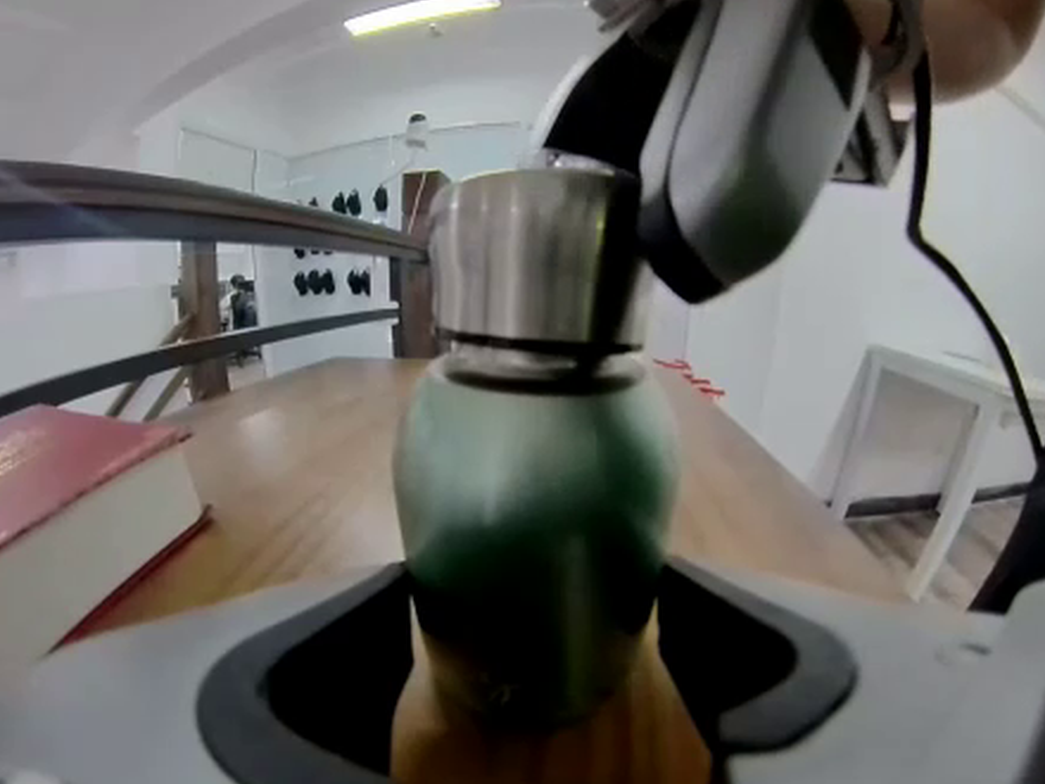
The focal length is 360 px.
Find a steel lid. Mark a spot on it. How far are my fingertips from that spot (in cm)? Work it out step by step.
Where the fingertips would meet: at (549, 557), depth: about 11.0 cm
Steel lid: at (528, 267), depth: about 6.9 cm
Forward = object depth - fingertip depth = 6.9 - 11.0 = -4.1 cm
Right of the fingertips: about -0.7 cm
Down from the fingertips: about -7.9 cm
Straight-line distance = sqrt(forward^2 + right^2 + down^2) = sqrt((-4.1)^2 + (-0.7)^2 + (-7.9)^2) = 8.9 cm
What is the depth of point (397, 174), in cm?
289.5
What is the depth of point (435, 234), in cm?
7.8
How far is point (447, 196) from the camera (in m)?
0.072
